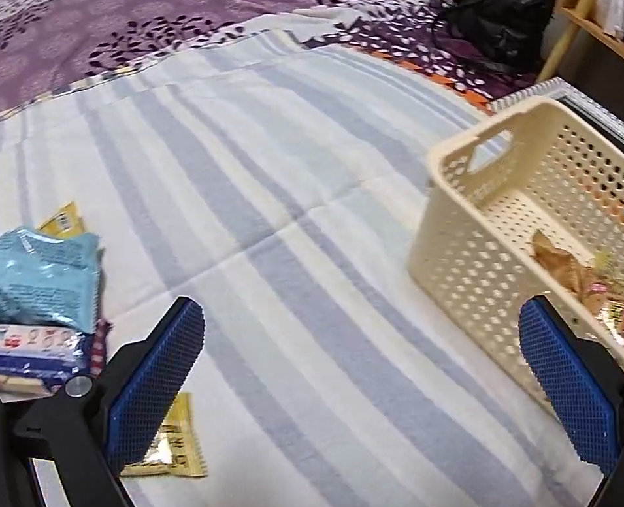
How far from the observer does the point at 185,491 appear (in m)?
0.20

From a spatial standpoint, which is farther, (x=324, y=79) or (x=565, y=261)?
(x=324, y=79)

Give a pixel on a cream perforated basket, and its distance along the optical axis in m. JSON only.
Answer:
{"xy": [492, 134], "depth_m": 0.262}

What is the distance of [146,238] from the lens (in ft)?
0.98

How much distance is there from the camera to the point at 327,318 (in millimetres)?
275

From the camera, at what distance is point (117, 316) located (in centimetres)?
25.8

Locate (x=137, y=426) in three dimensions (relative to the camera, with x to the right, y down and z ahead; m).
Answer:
(-0.039, 0.039, 0.077)

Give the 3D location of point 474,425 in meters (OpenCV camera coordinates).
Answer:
(0.099, 0.115, 0.228)

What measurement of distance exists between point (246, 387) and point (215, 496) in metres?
0.07

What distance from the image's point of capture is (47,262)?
23.9 centimetres

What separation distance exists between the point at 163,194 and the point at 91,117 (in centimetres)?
18.2

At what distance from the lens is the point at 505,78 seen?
714 millimetres

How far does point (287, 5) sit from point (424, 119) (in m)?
0.56

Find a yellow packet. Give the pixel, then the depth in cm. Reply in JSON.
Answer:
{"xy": [172, 440], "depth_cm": 20.8}

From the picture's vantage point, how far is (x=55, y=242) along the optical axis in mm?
247

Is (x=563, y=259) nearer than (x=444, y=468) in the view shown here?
No

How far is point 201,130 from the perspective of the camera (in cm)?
38.8

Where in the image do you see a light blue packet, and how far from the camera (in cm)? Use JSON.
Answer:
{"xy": [41, 277], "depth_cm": 23.1}

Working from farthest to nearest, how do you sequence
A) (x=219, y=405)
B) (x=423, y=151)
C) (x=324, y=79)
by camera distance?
(x=324, y=79)
(x=423, y=151)
(x=219, y=405)

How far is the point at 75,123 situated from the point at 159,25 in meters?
0.41
